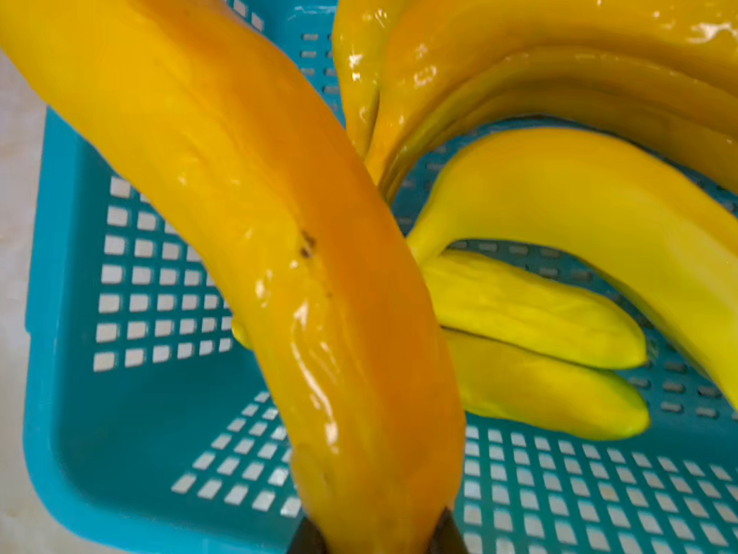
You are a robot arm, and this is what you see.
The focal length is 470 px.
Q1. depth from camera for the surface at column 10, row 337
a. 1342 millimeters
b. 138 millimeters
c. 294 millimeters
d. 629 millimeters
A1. c

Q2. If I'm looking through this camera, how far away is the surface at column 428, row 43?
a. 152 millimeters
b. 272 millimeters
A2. a

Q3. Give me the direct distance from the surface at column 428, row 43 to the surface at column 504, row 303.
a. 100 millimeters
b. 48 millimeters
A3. a

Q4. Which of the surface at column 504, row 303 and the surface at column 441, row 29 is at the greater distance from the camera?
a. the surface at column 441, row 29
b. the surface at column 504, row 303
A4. b

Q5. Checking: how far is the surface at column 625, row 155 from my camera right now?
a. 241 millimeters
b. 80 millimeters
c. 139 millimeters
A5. c

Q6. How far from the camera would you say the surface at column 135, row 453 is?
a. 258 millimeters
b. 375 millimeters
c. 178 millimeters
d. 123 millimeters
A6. c

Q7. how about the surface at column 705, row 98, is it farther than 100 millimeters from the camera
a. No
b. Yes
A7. b

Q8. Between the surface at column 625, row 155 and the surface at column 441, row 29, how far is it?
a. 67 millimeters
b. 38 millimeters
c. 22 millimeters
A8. a

